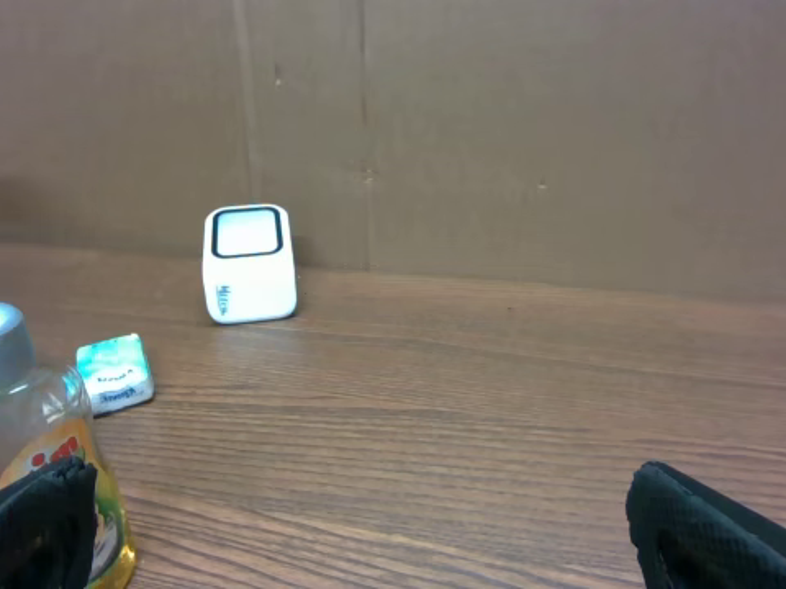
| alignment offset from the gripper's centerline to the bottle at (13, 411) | 0.148 m left and 0.063 m down. |
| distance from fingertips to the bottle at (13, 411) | 0.191 m. |
